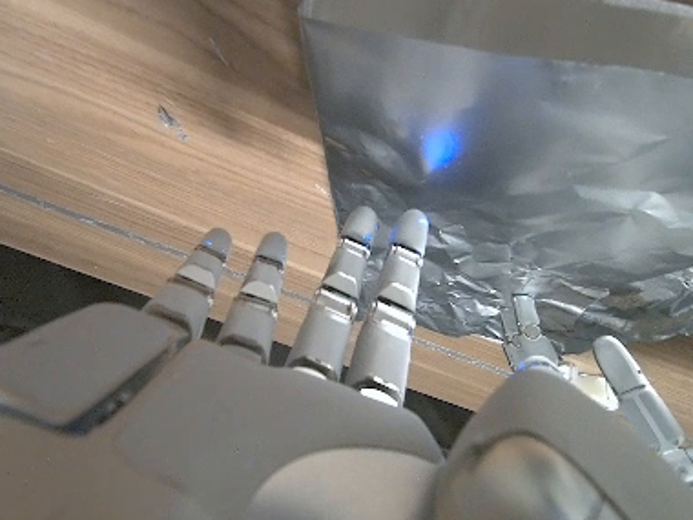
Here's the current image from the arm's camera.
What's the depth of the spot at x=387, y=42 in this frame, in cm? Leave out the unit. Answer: 12.8
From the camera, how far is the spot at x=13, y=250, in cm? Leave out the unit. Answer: 62.2
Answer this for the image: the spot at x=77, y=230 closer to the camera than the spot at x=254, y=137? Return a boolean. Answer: False
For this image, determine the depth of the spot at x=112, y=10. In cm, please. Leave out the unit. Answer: 17.5
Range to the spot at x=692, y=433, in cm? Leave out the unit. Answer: 48.2
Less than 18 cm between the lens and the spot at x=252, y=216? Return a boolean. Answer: False
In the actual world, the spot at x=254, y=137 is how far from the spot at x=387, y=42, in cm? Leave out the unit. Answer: 11.7
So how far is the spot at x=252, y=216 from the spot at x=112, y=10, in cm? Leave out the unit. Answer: 15.1
